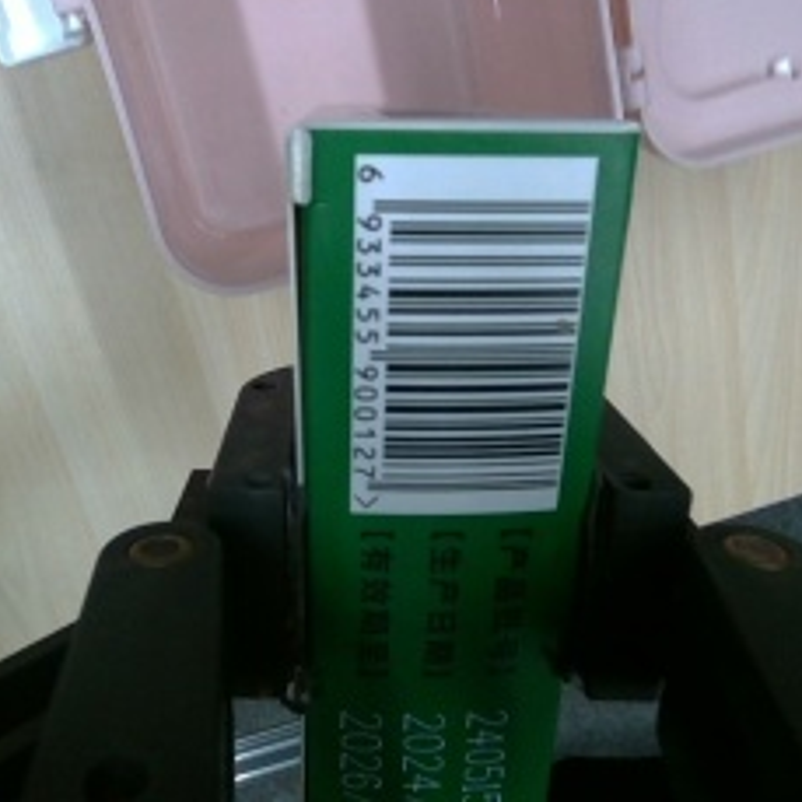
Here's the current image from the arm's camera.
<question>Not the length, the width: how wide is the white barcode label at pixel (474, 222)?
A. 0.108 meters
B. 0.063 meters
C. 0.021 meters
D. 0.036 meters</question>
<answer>C</answer>
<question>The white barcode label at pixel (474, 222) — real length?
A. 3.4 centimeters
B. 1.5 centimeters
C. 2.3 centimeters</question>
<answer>A</answer>
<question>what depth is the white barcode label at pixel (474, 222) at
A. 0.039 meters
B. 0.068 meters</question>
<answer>B</answer>
